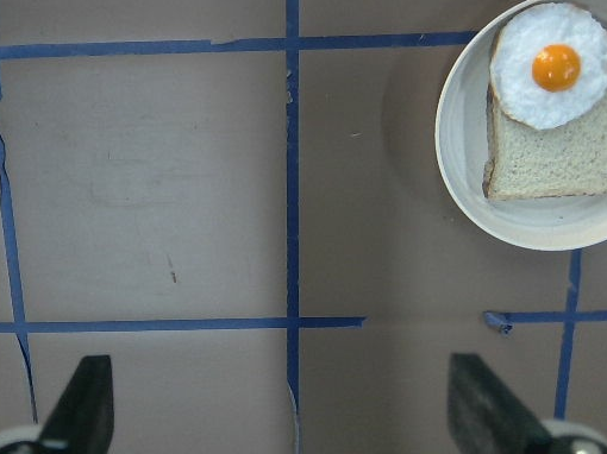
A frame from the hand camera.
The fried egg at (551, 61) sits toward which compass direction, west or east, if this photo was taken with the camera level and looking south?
west
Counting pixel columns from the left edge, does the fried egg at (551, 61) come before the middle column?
no
